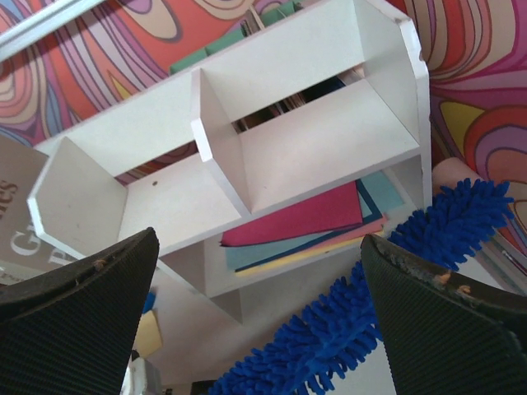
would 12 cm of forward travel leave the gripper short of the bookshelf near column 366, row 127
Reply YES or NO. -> YES
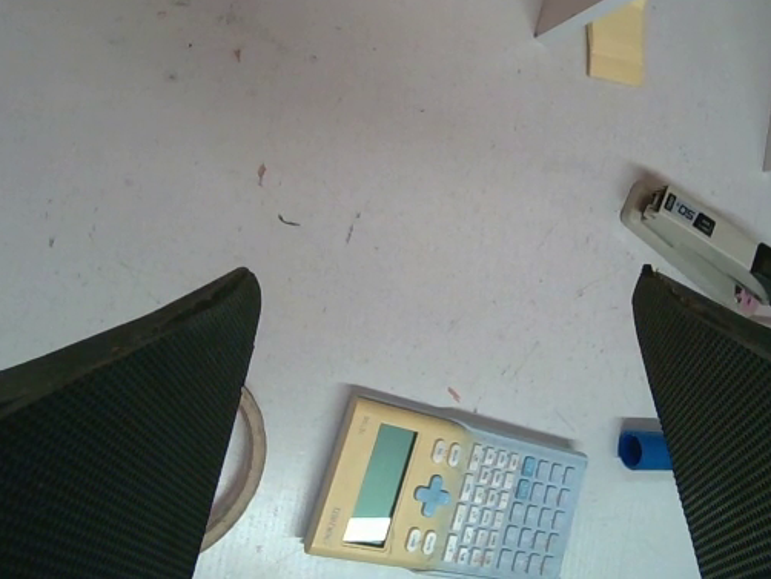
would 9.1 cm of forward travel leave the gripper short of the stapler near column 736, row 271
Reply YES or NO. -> YES
